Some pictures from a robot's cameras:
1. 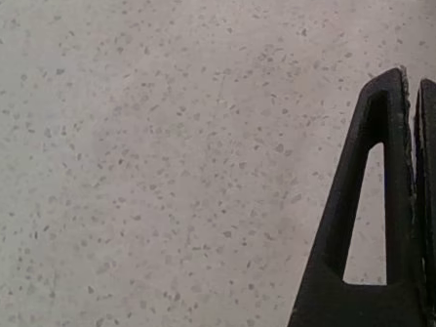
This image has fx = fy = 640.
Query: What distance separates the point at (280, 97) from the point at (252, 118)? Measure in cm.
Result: It's about 2.0 centimetres.
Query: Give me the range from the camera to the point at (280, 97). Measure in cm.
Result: It's roughly 35.3 centimetres from the lens.
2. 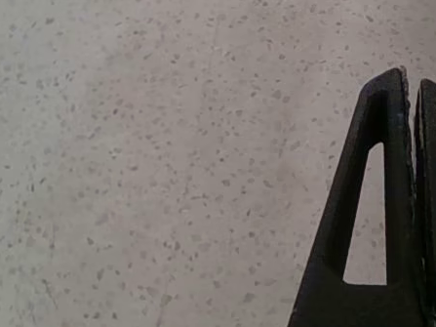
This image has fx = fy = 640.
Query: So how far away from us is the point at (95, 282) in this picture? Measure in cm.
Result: Its depth is about 30.9 centimetres.
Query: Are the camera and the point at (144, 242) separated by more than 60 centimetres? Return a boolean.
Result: false
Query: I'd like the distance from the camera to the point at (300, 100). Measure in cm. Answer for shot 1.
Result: Close to 35.0 centimetres.
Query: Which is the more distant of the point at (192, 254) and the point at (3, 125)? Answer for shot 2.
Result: The point at (3, 125) is the more distant one.
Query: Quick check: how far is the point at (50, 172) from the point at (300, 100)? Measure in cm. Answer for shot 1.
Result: About 13.8 centimetres.
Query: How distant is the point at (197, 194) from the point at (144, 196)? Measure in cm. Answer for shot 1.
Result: Around 2.7 centimetres, point to point.
